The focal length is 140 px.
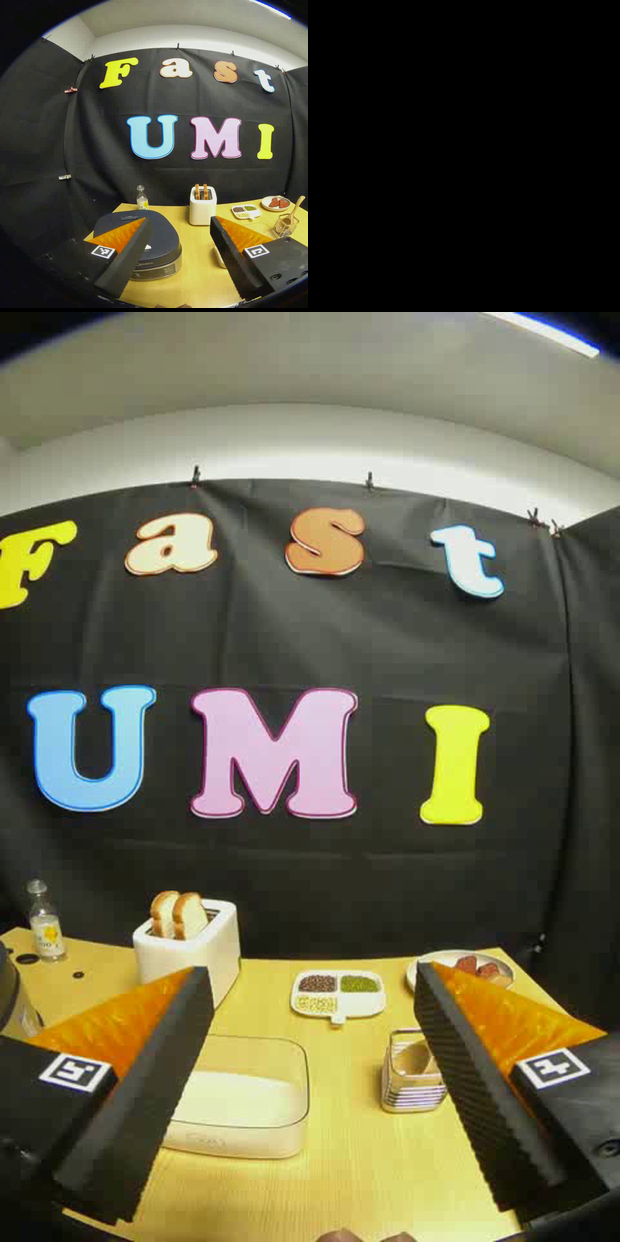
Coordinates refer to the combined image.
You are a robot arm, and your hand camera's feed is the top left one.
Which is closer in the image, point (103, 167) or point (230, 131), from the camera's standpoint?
point (230, 131)

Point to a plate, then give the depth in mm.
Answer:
(275, 203), 523 mm

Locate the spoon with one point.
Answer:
(294, 209)

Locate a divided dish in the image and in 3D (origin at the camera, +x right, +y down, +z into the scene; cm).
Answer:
[245,211], at (49.4, 36.6, 56.9)

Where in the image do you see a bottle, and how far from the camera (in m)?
(141, 198), 0.727 m

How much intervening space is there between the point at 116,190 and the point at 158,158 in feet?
1.28

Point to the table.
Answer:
(202, 273)

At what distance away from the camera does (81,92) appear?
893 millimetres

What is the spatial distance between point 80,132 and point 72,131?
73 mm

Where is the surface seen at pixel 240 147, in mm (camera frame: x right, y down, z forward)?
(566, -51, 772)

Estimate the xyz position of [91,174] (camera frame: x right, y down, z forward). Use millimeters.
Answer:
(-454, 157, 899)

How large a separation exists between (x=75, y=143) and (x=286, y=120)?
1.66 metres

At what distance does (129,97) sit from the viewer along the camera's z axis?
0.88 metres

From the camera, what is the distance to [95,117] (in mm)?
899

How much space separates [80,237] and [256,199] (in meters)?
1.38

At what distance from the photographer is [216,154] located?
0.80m

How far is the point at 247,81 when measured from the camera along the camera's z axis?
72.3cm

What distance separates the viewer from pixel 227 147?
789 mm

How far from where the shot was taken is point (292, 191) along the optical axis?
58.9cm

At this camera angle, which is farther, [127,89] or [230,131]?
[127,89]

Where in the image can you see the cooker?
[163, 241]

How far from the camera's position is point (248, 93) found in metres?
0.74
